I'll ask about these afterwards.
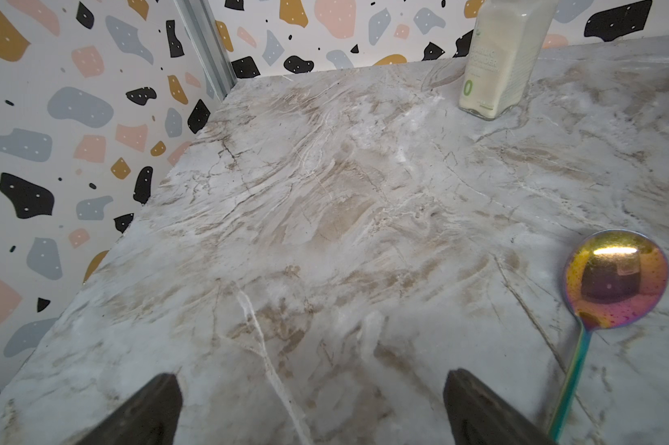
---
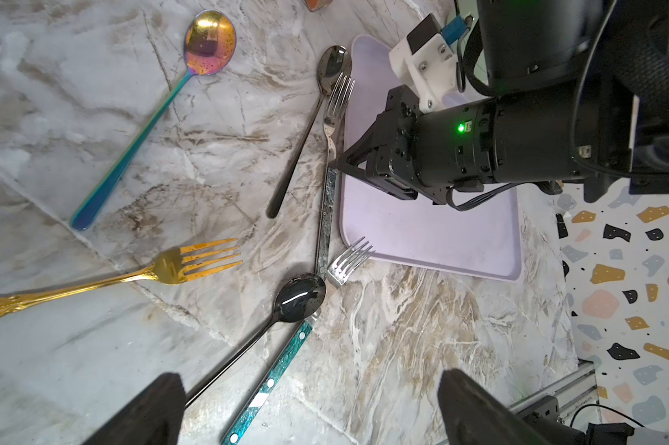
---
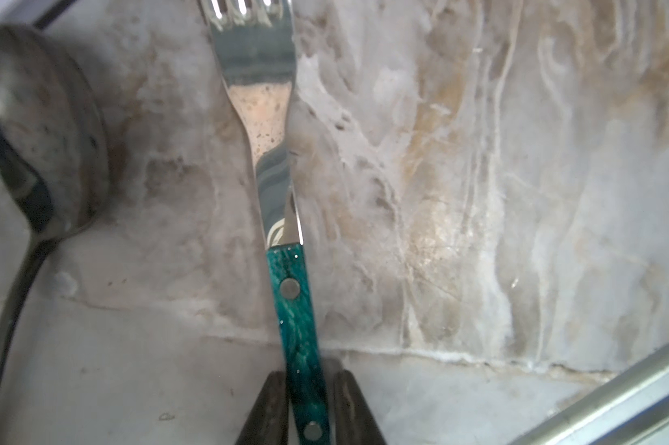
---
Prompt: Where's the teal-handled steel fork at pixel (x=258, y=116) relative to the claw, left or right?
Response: Left

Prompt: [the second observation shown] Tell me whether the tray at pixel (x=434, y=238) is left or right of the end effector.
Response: Right

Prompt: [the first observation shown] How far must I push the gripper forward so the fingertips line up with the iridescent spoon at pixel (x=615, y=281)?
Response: About 6 cm

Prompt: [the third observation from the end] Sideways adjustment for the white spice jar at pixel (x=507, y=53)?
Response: Right by 16 cm

